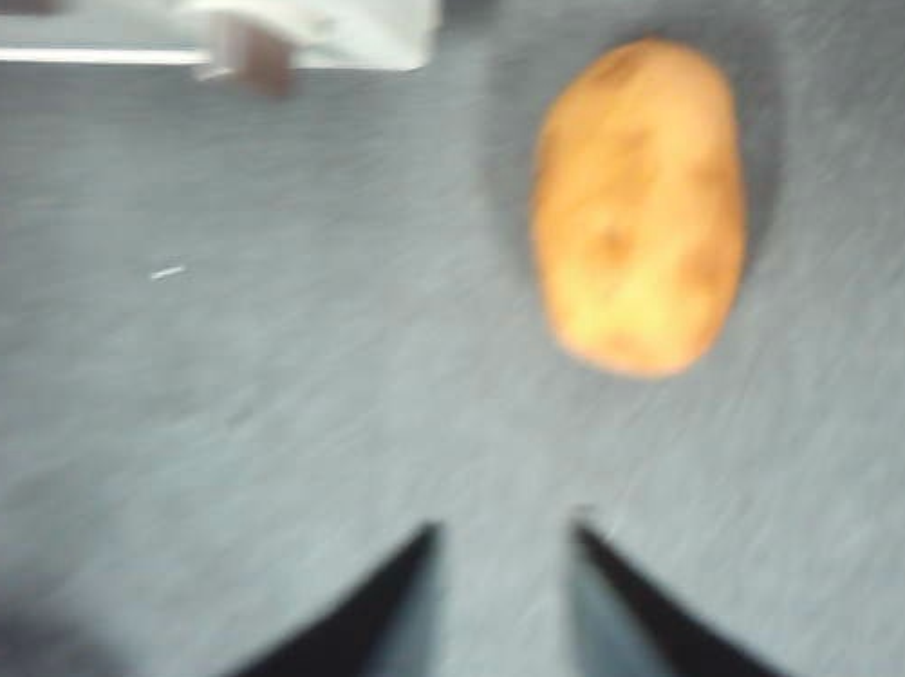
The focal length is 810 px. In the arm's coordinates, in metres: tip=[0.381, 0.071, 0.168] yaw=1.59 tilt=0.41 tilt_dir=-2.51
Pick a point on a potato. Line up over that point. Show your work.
Potato: pixel (636, 221)
Spot straight below the gripper: (616, 438)
Error right in the picture ~ 0.011 m
Error up in the picture ~ 0.066 m
Picture right, in the arm's axes = (cos(yaw), sin(yaw)) = (cos(1.59), sin(1.59)) = (-0.019, 1.000)
Picture up, in the arm's axes = (-sin(yaw), cos(yaw)) = (-1.000, -0.019)
Move = error right * picture right + error up * picture up = 0.011 * (-0.019, 1.000) + 0.066 * (-1.000, -0.019) = (-0.066, 0.010) m
Target = tip + move = (0.381, 0.071) + (-0.066, 0.010) = (0.315, 0.081) m
Distance to move = sqrt((-0.066)**2 + 0.010**2) = 0.067 m
Lined up before the move (within 0.02 m)? 0.067 >= 0.02, so no
